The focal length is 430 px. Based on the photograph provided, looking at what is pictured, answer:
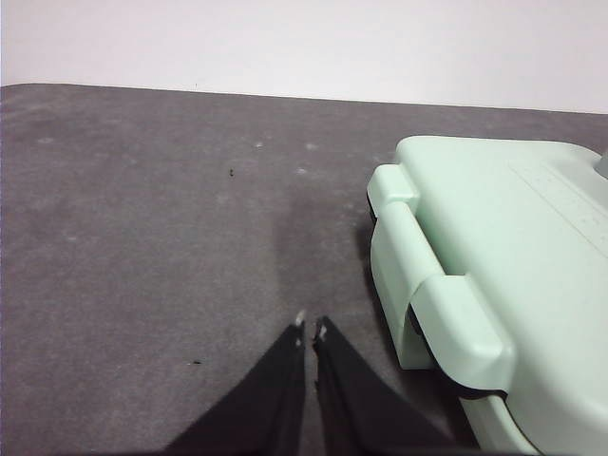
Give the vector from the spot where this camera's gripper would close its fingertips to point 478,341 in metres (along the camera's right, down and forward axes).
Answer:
(0.069, 0.018, 0.058)

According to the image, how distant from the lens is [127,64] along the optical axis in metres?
0.644

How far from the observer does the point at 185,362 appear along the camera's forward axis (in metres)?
0.250

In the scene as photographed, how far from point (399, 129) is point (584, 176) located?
1.082 feet

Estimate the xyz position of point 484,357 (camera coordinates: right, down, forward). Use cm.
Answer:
(7.1, 5.3, 17.9)

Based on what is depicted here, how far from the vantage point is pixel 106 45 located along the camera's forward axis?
24.62 inches

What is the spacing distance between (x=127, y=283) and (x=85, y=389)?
0.085 meters

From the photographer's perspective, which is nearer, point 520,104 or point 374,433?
point 374,433

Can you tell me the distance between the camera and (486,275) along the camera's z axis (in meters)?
0.207

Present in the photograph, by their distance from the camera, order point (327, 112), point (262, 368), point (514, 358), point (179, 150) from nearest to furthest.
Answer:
point (262, 368) < point (514, 358) < point (179, 150) < point (327, 112)

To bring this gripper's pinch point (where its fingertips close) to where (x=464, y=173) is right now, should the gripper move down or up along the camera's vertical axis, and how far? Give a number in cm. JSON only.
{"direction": "up", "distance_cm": 6.7}

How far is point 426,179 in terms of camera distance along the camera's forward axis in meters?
0.284

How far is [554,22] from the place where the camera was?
0.672 m

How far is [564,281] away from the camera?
0.663ft

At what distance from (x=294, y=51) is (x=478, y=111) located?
1.025ft

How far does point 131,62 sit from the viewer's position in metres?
0.642

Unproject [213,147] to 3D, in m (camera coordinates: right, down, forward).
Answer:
(-0.115, -0.094, 0.505)

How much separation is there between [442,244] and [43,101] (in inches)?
23.38

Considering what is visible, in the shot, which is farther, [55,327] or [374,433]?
[55,327]

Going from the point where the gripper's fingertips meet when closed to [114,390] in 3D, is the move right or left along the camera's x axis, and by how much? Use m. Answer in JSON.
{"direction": "left", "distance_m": 0.106}

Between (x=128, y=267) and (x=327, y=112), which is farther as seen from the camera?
(x=327, y=112)

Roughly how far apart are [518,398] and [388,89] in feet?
2.007

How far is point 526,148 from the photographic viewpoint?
1.113 feet

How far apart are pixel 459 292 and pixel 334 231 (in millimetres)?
182

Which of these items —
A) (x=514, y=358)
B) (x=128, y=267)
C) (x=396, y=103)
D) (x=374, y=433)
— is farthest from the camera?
(x=396, y=103)

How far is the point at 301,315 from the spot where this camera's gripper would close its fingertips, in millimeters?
168

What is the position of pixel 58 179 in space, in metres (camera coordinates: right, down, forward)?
(-0.242, -0.047, 0.414)
